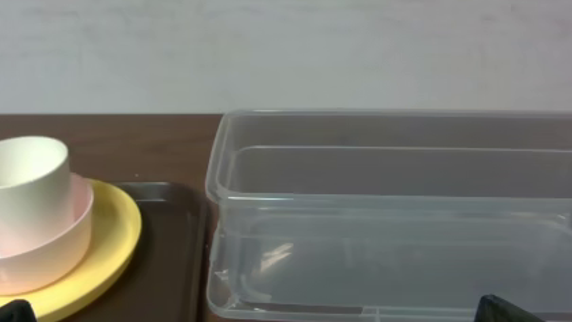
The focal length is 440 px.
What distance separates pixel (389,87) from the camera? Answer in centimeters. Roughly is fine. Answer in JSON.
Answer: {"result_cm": 60}
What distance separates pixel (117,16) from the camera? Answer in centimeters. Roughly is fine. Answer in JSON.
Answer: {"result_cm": 54}
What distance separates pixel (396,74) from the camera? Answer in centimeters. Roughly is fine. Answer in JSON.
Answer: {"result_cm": 59}
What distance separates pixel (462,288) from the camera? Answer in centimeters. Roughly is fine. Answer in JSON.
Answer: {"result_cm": 30}
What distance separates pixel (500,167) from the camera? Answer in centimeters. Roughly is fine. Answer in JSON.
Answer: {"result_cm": 39}
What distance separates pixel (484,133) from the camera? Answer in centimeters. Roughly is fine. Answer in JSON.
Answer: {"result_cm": 37}
